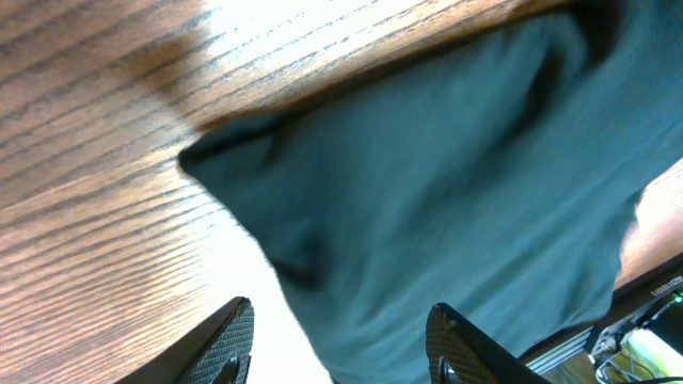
TCP to the fabric at (x=442, y=188) along tool axis = 0.085 meters.
left/right shift for the fabric at (x=442, y=188) = Right: 0.050 meters.
